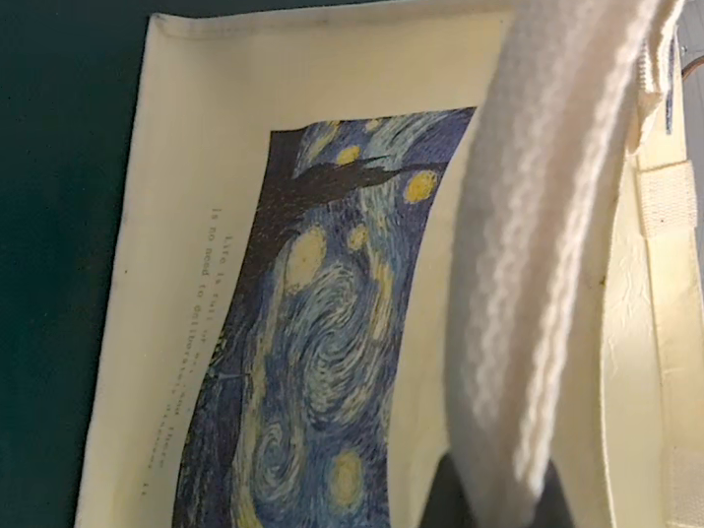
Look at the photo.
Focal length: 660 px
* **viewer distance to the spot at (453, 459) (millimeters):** 92
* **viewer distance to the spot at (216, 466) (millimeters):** 325
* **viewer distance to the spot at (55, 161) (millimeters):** 370
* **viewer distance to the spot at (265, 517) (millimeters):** 299
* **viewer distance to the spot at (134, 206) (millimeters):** 384
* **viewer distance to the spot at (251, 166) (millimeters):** 338
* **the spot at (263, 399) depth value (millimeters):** 307
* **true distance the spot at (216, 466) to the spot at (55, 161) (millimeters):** 165
